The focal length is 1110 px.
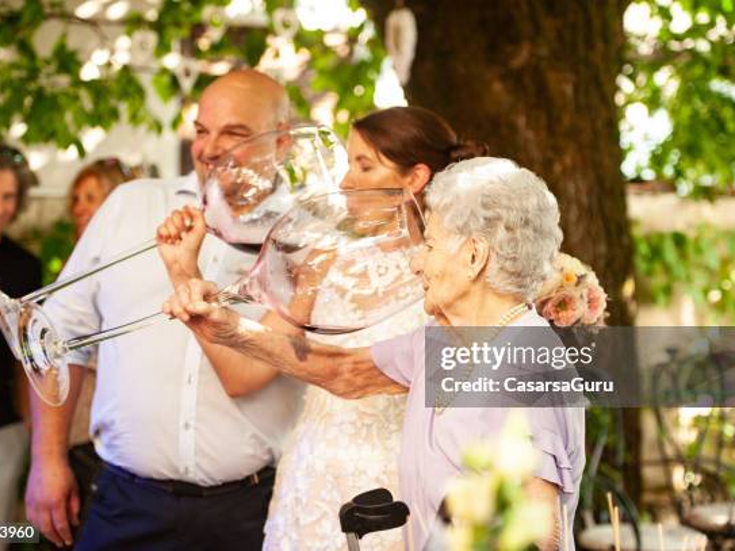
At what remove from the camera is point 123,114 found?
6230 mm

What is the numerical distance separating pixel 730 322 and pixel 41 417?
4.82 meters

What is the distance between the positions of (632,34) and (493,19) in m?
2.53

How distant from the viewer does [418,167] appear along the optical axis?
216 centimetres

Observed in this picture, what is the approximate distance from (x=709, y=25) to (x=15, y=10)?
3239mm

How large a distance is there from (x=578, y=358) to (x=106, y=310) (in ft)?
3.74

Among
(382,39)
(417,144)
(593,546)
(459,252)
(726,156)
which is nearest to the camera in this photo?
(459,252)

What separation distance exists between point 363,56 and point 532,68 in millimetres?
2000

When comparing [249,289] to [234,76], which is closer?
[249,289]

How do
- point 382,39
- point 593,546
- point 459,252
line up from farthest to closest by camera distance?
point 382,39 > point 593,546 > point 459,252

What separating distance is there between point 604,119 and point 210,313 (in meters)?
2.45

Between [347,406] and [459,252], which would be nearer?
[459,252]

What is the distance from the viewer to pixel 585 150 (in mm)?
3815

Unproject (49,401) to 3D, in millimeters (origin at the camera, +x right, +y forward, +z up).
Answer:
(-516, 1793, -204)

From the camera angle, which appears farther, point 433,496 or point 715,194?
point 715,194

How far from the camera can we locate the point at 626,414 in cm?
409

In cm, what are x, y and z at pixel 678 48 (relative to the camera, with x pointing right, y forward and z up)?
(166, 596, 122)

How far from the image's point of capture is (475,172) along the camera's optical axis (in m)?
1.72

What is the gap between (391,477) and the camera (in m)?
2.21

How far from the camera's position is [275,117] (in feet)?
8.04

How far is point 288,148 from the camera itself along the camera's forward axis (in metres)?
2.01

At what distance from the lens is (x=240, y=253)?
241 cm

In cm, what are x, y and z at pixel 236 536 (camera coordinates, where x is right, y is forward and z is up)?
(-29, 243, -57)
